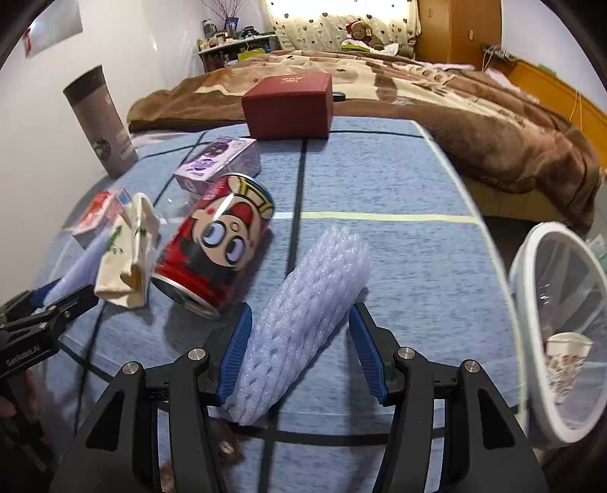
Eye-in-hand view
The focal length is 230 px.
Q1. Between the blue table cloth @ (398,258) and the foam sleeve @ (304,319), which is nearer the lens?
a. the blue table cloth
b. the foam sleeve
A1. b

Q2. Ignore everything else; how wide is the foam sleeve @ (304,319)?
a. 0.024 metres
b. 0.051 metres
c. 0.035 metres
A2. c

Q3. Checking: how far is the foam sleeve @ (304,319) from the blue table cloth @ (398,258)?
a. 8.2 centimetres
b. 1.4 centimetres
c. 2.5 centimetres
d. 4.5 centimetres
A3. a

